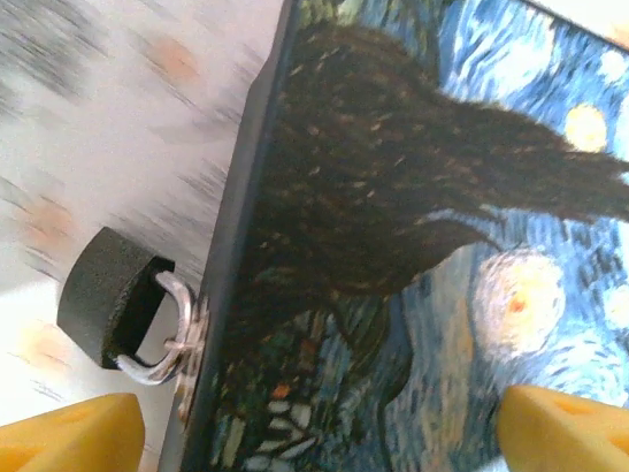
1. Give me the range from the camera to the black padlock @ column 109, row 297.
11.3 cm
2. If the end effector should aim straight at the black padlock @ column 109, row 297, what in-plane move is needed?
left 5.4 cm; up 1.1 cm
